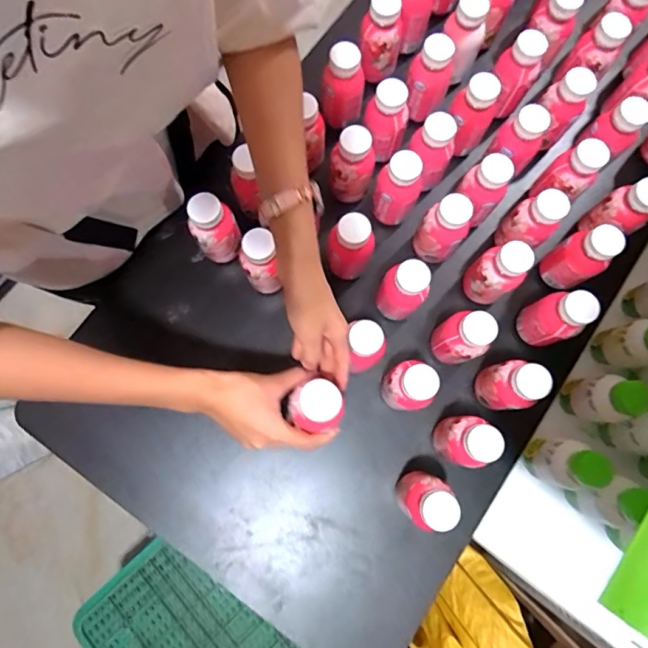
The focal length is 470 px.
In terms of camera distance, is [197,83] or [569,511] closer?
[197,83]

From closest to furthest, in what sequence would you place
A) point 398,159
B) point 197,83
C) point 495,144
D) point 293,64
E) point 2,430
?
point 197,83 → point 293,64 → point 398,159 → point 495,144 → point 2,430

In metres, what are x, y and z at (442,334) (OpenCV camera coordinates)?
(0.149, 0.013, 0.593)

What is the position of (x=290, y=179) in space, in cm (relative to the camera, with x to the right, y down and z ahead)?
(-2.9, -12.7, 41.7)

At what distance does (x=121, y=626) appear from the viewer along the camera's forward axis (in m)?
0.99

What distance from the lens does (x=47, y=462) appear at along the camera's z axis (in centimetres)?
142.1

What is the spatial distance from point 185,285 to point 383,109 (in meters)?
0.37

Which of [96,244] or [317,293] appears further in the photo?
[96,244]

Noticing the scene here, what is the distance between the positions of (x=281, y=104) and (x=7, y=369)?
320 mm

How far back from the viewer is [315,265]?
436mm

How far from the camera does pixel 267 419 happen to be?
48.3cm

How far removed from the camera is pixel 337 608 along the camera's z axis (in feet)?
1.95

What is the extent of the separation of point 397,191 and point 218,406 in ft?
1.13

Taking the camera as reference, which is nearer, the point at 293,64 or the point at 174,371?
the point at 293,64

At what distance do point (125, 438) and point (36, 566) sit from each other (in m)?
0.95

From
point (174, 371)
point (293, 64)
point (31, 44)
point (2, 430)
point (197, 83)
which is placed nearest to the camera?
point (31, 44)

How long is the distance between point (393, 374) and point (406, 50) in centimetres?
52.1

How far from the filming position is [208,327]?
69.0 cm

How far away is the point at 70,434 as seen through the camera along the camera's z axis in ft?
2.11

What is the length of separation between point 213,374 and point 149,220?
30.6 centimetres

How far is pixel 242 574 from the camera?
1.974ft

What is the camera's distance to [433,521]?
500 mm

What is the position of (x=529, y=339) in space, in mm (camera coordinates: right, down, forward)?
(274, 21, 633)
